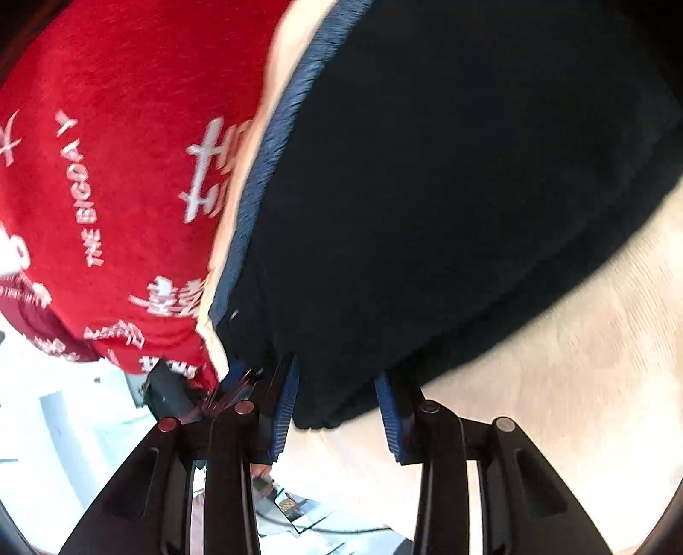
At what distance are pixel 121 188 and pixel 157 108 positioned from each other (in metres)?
0.122

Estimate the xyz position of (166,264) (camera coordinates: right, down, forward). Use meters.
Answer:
(-0.277, -0.044, 0.364)

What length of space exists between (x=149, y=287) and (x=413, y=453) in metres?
0.521

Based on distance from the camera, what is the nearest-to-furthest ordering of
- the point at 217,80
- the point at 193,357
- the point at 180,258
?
the point at 217,80, the point at 180,258, the point at 193,357

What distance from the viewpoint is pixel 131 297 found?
43.5 centimetres

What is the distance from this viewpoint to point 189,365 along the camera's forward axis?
1014 millimetres

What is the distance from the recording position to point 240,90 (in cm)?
17.4

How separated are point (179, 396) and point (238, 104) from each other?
54.19 inches

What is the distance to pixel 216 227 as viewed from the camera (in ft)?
1.122

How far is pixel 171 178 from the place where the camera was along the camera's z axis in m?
0.226

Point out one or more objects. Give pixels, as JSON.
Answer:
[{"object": "waistband", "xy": [264, 170]}, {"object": "pants", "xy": [448, 192]}]

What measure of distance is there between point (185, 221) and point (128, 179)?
0.332 feet

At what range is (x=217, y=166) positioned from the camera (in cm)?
24.4

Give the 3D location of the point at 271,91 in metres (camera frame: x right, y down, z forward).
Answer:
(-0.061, -0.188, 0.189)

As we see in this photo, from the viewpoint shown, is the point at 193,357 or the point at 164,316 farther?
the point at 193,357

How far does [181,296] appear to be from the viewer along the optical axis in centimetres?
46.5

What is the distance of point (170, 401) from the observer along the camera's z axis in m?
1.095

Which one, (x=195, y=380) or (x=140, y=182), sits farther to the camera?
(x=195, y=380)
